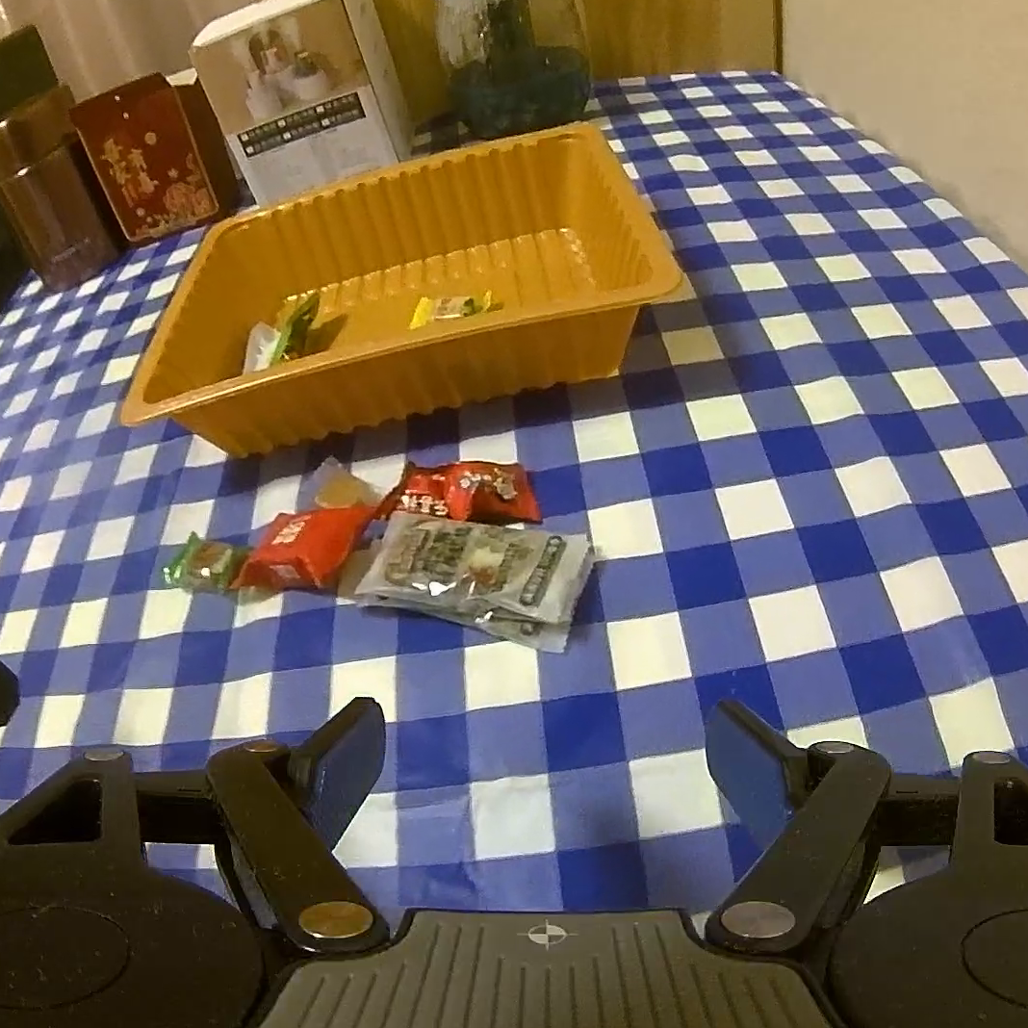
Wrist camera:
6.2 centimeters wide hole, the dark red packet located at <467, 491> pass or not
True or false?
true
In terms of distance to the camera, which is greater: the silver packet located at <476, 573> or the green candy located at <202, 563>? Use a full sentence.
From the camera's viewpoint, the farther of the silver packet located at <476, 573> and the green candy located at <202, 563> is the green candy.
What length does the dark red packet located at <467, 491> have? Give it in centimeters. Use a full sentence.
The maximum extent of the dark red packet located at <467, 491> is roughly 6.2 centimeters.
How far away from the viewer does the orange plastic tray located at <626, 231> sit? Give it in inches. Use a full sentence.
The distance from the camera to the orange plastic tray located at <626, 231> is 13.1 inches.
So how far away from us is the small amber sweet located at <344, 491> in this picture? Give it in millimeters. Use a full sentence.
The depth of the small amber sweet located at <344, 491> is 320 millimeters.
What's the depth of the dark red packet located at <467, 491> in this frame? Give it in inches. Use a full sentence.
The camera is separated from the dark red packet located at <467, 491> by 11.5 inches.
